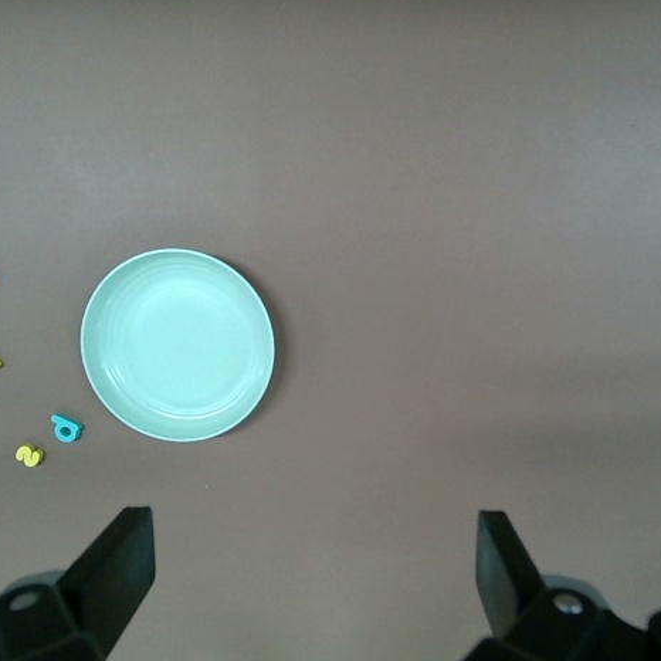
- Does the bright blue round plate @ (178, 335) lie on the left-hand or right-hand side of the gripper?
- Confirmed: left.
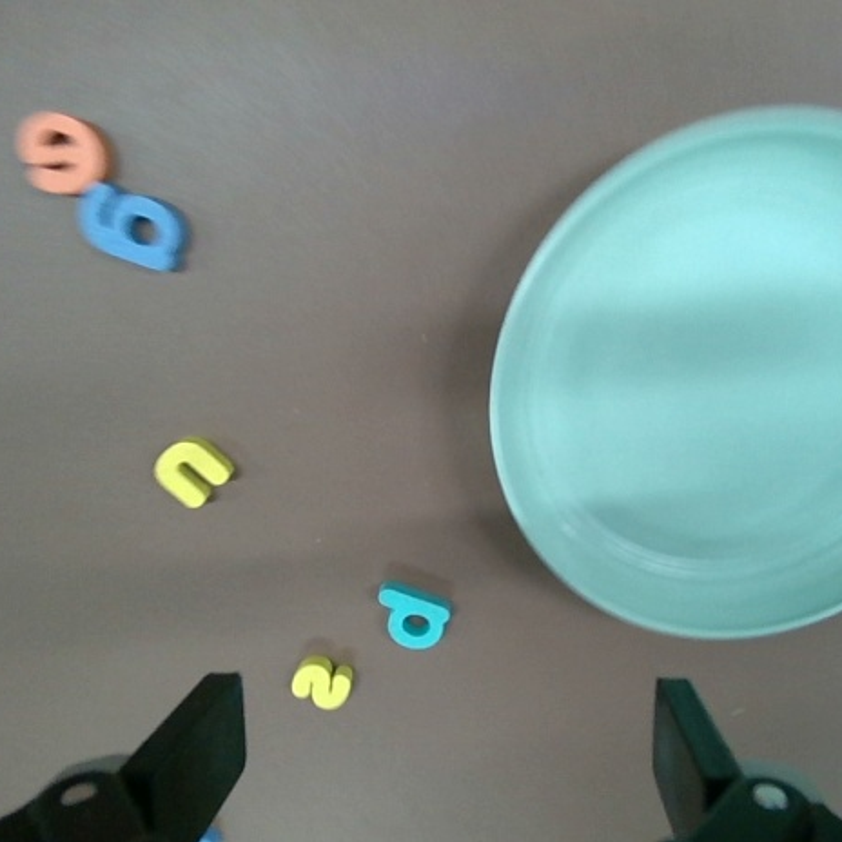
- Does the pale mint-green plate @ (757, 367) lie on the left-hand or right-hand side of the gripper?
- Confirmed: right.
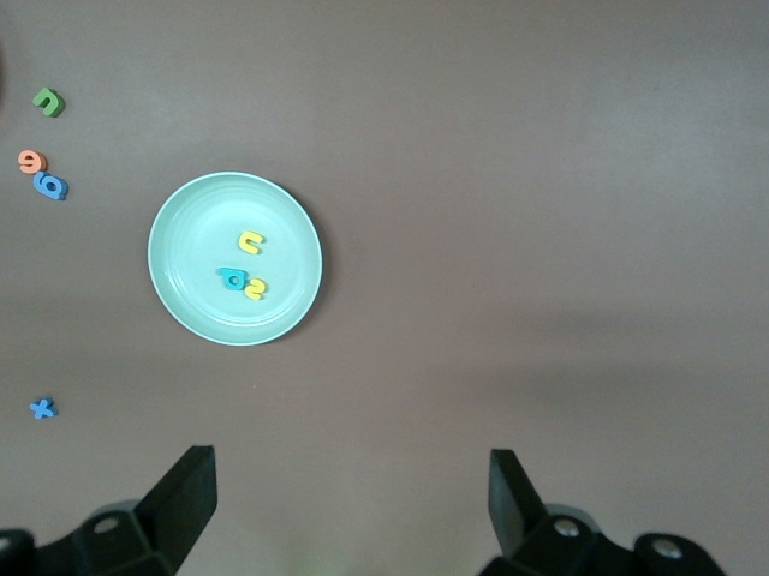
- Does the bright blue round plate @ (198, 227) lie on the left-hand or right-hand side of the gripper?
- Confirmed: left.
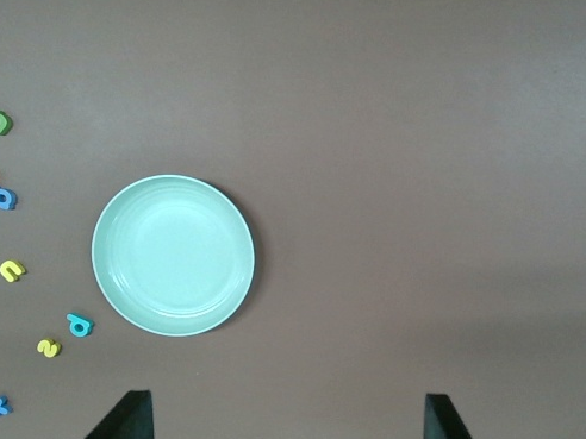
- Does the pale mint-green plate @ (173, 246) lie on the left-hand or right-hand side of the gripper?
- Confirmed: left.
